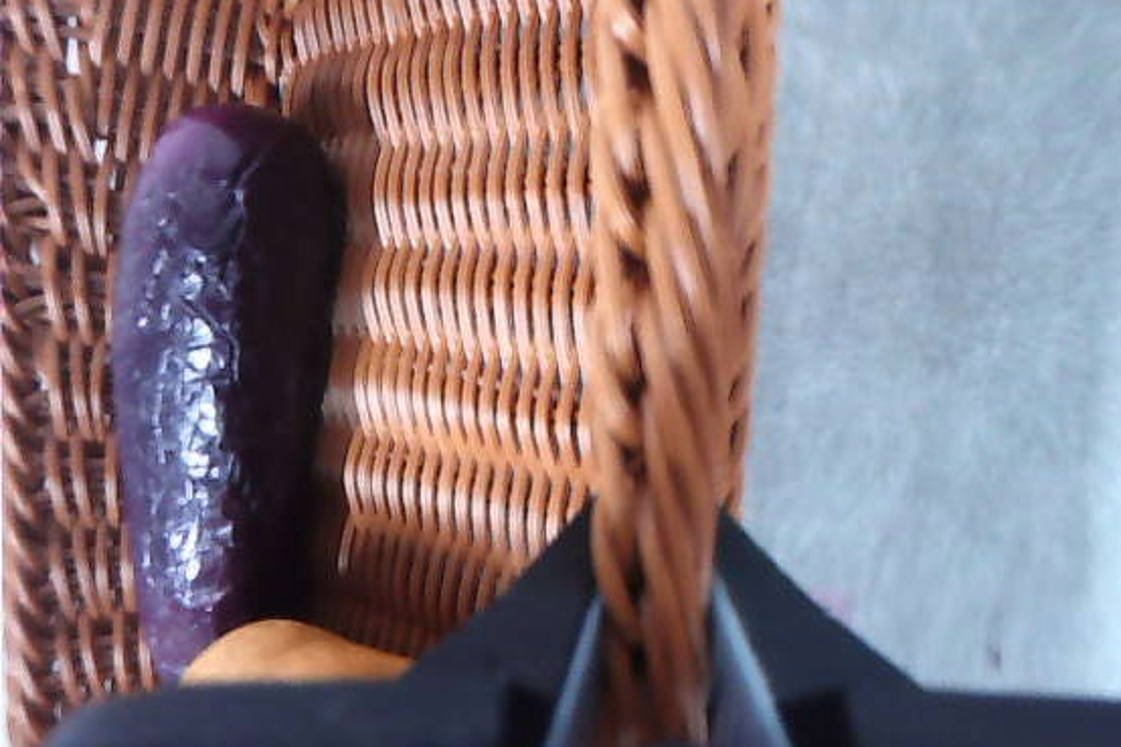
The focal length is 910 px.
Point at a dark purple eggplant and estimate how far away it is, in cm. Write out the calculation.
Pixel: (231, 233)
Endpoints: (182, 668), (245, 107)
Span in pixels = √((245 - 182)² + (668 - 107)²) = 565 px
Actual span ≈ 11.2 cm
Distance from the camera = focal length · actual span / span in pixels = 910 · 11.2 / 565 = 18.0 cm
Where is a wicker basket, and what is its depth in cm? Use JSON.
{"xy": [519, 41], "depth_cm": 18.0}
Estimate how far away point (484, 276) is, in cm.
17.9
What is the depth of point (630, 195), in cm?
9.7
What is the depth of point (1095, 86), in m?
0.200
